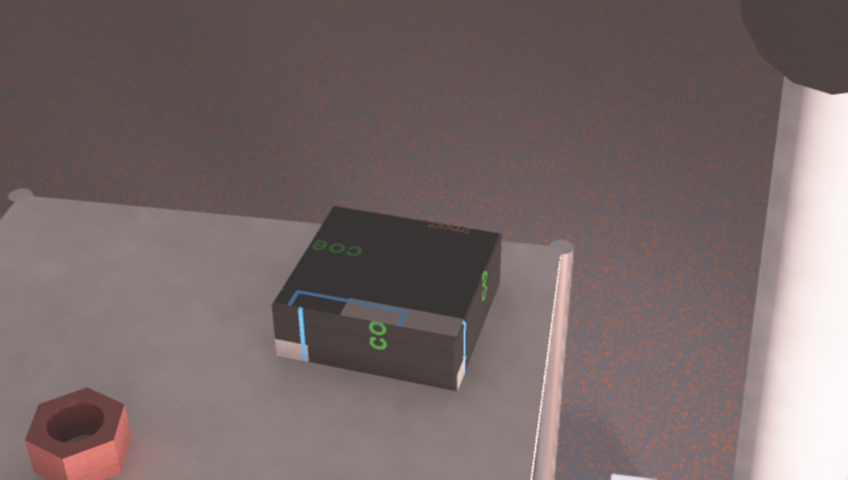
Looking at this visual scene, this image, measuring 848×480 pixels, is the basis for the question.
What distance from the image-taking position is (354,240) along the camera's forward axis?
20.04 inches

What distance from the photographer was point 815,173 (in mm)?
560

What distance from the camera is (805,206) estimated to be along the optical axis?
572 mm

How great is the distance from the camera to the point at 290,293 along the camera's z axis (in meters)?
0.480

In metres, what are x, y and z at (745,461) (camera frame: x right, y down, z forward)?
(0.183, 0.126, 0.683)

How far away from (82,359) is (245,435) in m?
0.084

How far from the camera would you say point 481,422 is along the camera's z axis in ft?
1.512

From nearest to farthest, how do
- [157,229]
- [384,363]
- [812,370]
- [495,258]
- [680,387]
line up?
[384,363] → [495,258] → [157,229] → [812,370] → [680,387]

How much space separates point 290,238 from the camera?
559 millimetres

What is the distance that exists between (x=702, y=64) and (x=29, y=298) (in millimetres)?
1680

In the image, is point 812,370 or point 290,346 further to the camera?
point 812,370

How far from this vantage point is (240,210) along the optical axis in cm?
169.4

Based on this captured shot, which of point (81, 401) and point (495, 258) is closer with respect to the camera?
point (81, 401)

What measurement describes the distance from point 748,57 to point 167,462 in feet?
5.860

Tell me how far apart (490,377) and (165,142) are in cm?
144.1

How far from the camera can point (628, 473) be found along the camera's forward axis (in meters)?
1.289

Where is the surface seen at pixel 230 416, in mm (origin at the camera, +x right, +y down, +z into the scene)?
(-75, 68, 464)
